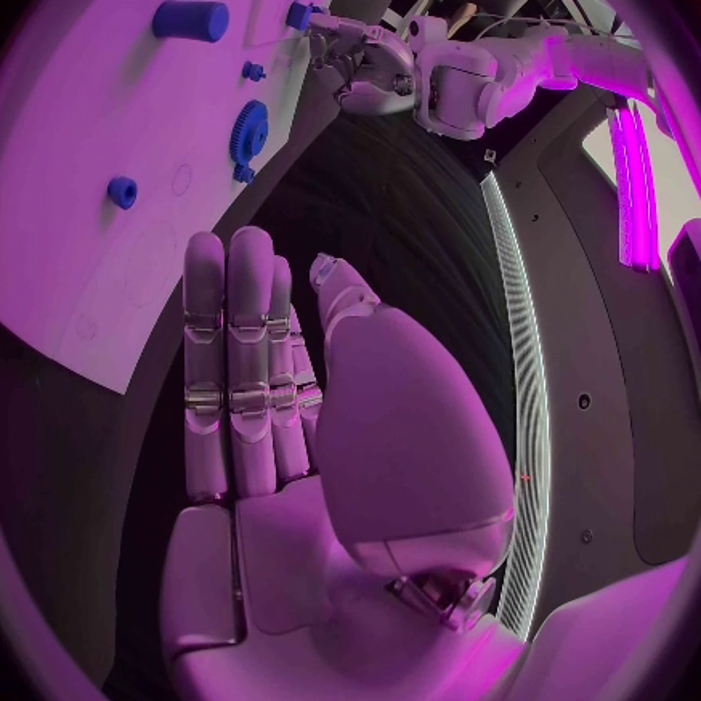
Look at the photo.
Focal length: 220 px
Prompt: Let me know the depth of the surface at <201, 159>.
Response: 5.4 in

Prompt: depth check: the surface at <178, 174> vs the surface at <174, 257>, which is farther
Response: the surface at <174, 257>

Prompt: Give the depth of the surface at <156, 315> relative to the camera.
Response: 6.5 in

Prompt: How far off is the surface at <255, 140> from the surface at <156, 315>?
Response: 7.4 in

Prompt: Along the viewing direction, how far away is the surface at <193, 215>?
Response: 6.6 in

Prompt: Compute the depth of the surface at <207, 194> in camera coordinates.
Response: 7.0 in

